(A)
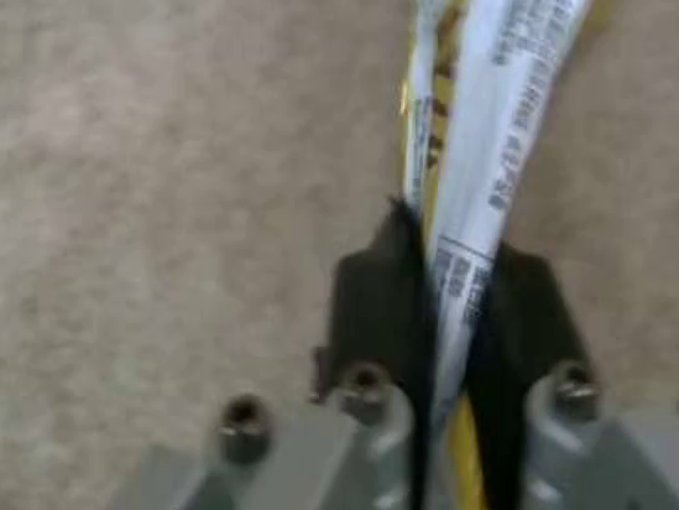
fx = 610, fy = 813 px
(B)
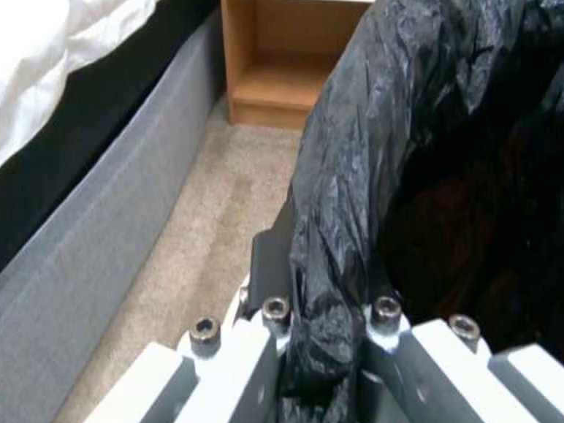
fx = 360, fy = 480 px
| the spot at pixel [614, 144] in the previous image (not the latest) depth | 13 cm. |
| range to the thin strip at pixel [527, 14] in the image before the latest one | 11 cm. |
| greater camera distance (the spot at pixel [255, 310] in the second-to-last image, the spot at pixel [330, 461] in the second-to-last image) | The spot at pixel [255, 310] in the second-to-last image. |
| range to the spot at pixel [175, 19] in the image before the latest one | 15 cm. |
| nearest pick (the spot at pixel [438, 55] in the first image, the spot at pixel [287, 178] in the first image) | The spot at pixel [438, 55] in the first image. |
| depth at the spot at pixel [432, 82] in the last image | 13 cm. |
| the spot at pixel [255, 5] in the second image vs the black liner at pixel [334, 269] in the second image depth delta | 110 cm. |
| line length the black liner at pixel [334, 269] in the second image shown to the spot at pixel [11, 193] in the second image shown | 52 cm. |
